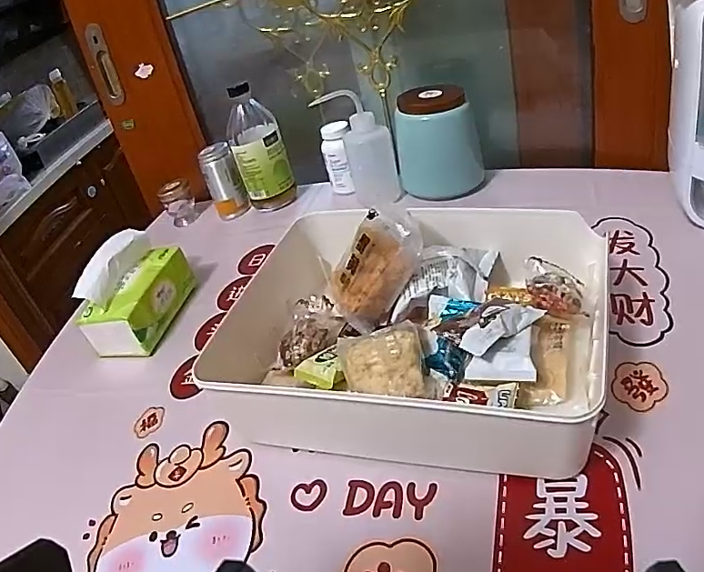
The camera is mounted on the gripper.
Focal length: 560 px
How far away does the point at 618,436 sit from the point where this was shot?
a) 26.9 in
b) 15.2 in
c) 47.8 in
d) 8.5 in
b)

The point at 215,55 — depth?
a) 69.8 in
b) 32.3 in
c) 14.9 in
b)

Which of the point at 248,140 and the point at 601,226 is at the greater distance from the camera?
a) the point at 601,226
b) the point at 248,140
b)

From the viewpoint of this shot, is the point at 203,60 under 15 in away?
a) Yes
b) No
b)

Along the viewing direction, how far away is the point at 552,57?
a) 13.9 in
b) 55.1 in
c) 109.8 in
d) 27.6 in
d)

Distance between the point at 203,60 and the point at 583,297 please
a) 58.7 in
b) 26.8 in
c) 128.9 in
b)

